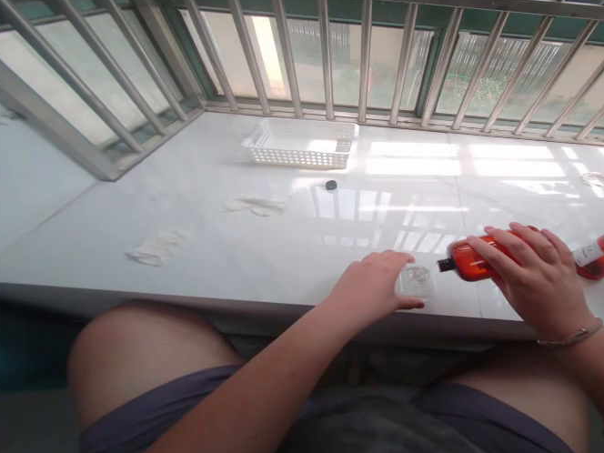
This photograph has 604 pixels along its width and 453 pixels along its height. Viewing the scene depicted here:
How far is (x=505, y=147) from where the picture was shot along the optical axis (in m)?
0.66

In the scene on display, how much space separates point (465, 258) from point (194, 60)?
98.4 cm

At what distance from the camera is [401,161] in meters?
0.69

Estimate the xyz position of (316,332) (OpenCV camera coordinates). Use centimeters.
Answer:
(2.2, 15.4, 36.3)

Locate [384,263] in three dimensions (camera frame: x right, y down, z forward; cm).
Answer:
(11.7, 7.0, 40.1)

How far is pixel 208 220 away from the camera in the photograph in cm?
64.1

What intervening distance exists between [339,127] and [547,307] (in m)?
0.67

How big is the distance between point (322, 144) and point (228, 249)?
0.42 meters

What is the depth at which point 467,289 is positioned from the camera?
1.510 ft

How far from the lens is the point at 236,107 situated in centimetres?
88.7

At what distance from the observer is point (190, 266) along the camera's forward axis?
1.923 ft

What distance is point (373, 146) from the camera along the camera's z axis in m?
0.73

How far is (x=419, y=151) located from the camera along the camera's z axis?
69.5 cm

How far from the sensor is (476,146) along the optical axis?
67.0cm

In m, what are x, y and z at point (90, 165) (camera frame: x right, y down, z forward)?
(-0.419, -0.178, 0.702)
